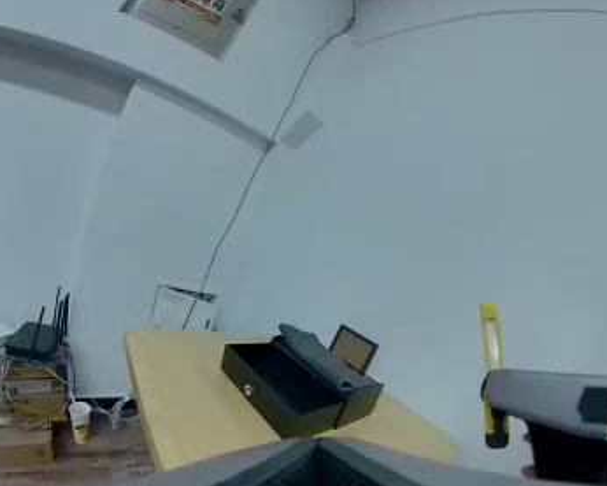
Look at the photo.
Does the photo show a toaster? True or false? false
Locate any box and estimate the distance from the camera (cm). (300, 381), 49.8 cm
